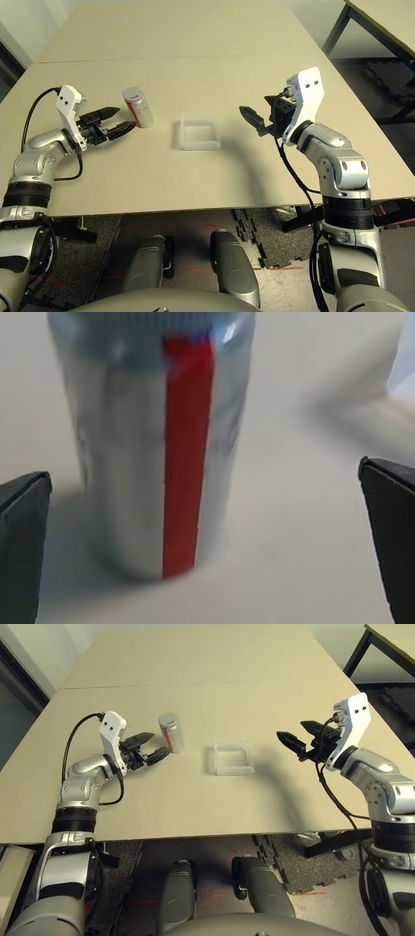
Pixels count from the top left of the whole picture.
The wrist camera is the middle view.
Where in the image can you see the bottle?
(153, 392)

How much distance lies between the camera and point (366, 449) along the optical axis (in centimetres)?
24.6

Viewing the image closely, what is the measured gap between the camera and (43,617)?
0.183 metres

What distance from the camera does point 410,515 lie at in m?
0.102

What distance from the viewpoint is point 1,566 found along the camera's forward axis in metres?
0.093
